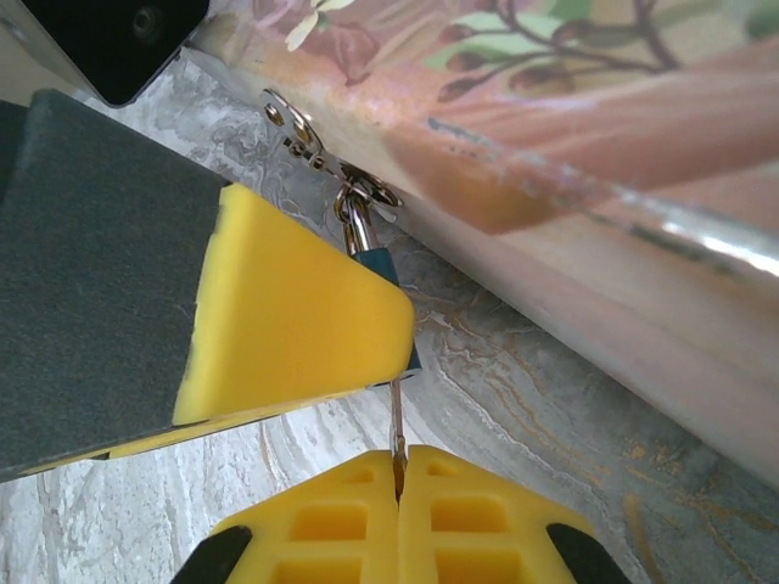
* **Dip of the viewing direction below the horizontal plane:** 50 deg
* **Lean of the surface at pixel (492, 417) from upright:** 90 deg
